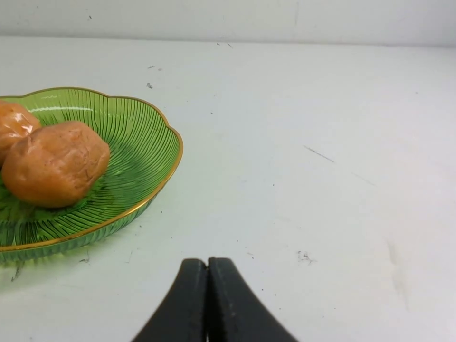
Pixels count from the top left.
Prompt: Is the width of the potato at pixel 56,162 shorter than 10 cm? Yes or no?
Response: yes

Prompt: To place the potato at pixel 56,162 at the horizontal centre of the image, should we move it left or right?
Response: right

